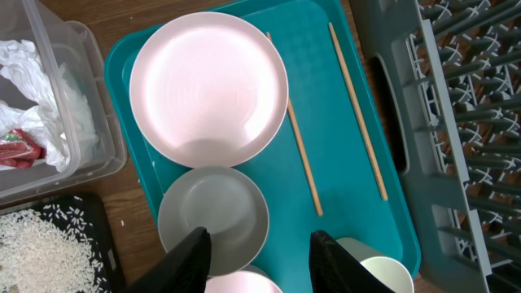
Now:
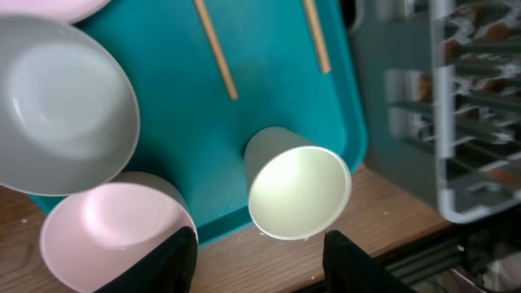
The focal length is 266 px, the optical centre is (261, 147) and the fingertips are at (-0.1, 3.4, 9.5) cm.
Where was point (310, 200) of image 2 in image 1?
out of view
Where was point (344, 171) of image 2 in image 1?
[410, 279]
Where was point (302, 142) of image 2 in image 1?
[373, 251]
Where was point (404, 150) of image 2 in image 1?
[454, 265]
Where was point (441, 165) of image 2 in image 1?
[486, 281]
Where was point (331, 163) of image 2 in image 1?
[398, 271]
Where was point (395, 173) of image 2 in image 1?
[449, 285]
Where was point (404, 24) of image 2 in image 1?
[442, 178]
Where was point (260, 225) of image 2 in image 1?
out of view
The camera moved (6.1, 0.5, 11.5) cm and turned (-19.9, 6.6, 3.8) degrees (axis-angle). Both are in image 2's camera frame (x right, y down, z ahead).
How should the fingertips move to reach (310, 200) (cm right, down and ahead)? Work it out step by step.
Match in image 1: out of view, so can't triangulate
Depth by eye: about 21.8 cm
Right of the camera = (x - centre x) * depth / focal length = (310 - 261) * 21.8 / 266 = 4.0 cm
Down from the camera = (y - centre y) * depth / focal length = (200 - 147) * 21.8 / 266 = 4.3 cm
From the fingertips = (right, down, depth) - fingertips = (4.0, 4.3, 21.8) - (-0.1, 3.4, 9.5) = (4.1, 0.9, 12.3) cm
Between the fingers? no
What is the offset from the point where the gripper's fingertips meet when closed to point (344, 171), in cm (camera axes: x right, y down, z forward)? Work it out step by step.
Match in image 1: (410, 279)
Lens distortion: small, but there's too little parallax to triangulate reliably
Depth by eye: about 19.1 cm
Right of the camera = (x - centre x) * depth / focal length = (344 - 261) * 19.1 / 266 = 6.0 cm
Down from the camera = (y - centre y) * depth / focal length = (171 - 147) * 19.1 / 266 = 1.7 cm
From the fingertips = (right, down, depth) - fingertips = (6.0, 1.7, 19.1) - (-0.1, 3.4, 9.5) = (6.1, -1.7, 9.6) cm
Between the fingers? no
